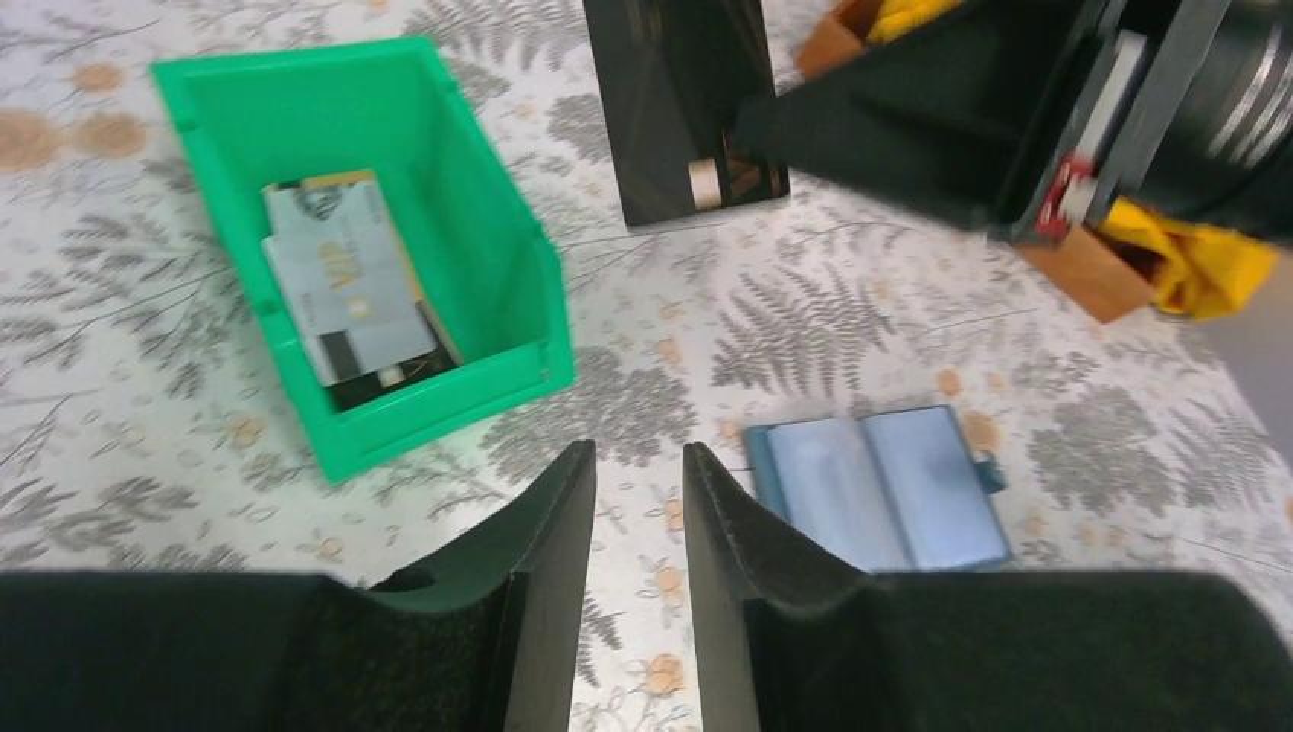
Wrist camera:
The black credit card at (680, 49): which way does the green tray at (288, 115) have to move to get there, right or left?
right
If the robot picked up the green tray at (288, 115) and set it down at the black credit card, would the object move farther from the camera or closer to the camera?
closer
Is the green tray at (288, 115) narrow enough to fit between the fingers when they open to 7 cm?
no
